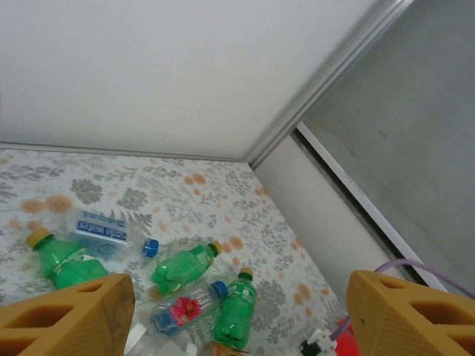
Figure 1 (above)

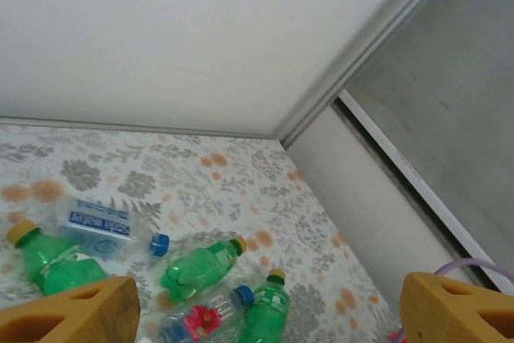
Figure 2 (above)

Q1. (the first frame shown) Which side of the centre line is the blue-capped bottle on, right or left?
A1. left

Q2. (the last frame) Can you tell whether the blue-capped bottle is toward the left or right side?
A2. left

